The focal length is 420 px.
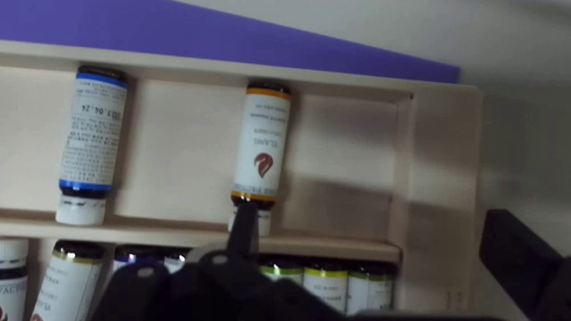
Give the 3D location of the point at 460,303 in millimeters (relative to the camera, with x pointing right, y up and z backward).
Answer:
(90, -73, -210)

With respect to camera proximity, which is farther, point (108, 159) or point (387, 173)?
point (387, 173)

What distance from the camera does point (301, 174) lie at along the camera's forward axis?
9.16 inches

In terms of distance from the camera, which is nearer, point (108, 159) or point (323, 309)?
point (323, 309)

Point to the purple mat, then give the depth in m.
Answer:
(183, 21), 0.235 m

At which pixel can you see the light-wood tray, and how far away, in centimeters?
[440, 155], 21.3 centimeters

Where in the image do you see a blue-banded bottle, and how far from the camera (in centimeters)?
[93, 133], 20.4 centimeters

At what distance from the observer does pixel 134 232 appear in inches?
7.99

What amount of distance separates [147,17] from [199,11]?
0.094 ft

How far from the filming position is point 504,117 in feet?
0.813

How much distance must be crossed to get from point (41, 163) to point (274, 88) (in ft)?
0.421

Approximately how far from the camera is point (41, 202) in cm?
22.2

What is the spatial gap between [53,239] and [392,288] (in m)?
0.176

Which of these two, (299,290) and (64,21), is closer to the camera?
(299,290)

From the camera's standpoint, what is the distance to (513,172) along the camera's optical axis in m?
0.247

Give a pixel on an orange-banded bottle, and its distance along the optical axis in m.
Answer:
(263,138), 0.216 m

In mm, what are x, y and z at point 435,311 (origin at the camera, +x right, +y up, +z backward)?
(76, -77, -209)

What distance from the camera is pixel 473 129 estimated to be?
21.4cm

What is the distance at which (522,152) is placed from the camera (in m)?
0.248

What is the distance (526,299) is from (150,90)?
0.642 feet

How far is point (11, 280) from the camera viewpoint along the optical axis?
8.02 inches
